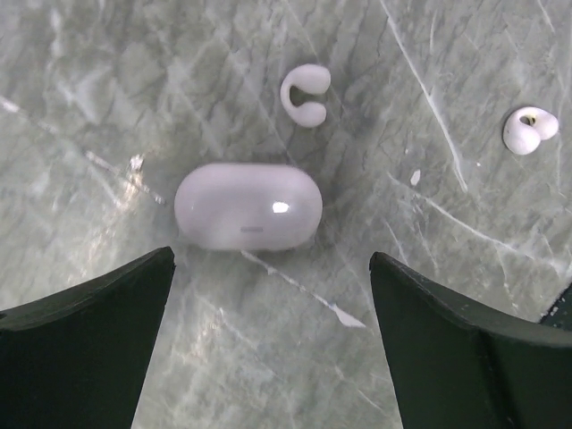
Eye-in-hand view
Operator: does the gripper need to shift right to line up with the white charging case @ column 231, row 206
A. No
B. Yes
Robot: A
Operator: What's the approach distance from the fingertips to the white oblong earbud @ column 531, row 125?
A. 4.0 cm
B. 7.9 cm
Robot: B
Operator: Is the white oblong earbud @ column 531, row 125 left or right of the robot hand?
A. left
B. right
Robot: B
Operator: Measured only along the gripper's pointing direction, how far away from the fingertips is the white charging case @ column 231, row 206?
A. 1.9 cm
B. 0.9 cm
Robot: A
